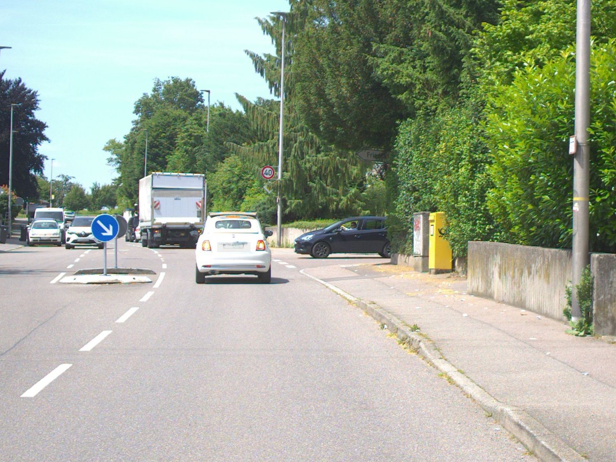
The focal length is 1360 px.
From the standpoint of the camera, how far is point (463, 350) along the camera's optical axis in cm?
1378

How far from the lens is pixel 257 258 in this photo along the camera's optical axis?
1122 inches

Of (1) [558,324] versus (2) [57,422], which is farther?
(1) [558,324]

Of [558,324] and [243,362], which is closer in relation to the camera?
[243,362]

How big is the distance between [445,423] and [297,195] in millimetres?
51302

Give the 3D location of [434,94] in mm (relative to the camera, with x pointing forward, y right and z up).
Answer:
(30077, 2779, 2996)

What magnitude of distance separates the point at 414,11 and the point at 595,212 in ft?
53.9

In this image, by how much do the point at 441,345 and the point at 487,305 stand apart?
5.85 meters

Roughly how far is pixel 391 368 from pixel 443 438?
156 inches

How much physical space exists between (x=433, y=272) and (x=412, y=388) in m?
18.5

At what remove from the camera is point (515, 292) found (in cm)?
1979

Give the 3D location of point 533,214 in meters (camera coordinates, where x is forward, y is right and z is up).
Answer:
(18.86, 3.12, 0.22)

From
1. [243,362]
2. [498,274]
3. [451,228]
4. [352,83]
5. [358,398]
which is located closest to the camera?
[358,398]

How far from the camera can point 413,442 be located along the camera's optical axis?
29.3ft

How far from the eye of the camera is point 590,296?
49.0ft

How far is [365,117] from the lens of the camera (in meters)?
32.8

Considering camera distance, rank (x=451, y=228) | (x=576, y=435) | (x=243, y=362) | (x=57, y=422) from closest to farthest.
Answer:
1. (x=576, y=435)
2. (x=57, y=422)
3. (x=243, y=362)
4. (x=451, y=228)

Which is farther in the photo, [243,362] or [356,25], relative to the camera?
[356,25]

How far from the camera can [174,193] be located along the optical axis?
6574 cm

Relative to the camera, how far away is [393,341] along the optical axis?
15.8 m

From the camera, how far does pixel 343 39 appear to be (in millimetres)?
33344

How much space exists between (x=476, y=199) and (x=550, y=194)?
33.7ft

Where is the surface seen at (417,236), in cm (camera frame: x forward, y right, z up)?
(3360, 270, -13)
